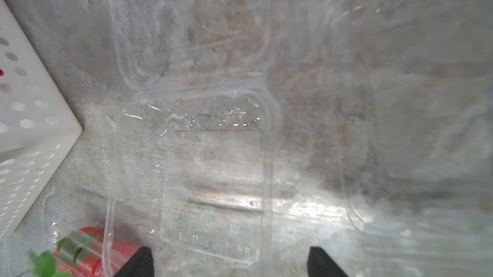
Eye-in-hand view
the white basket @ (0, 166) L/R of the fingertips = Left
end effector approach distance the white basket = 7cm
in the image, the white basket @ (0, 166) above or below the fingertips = Above
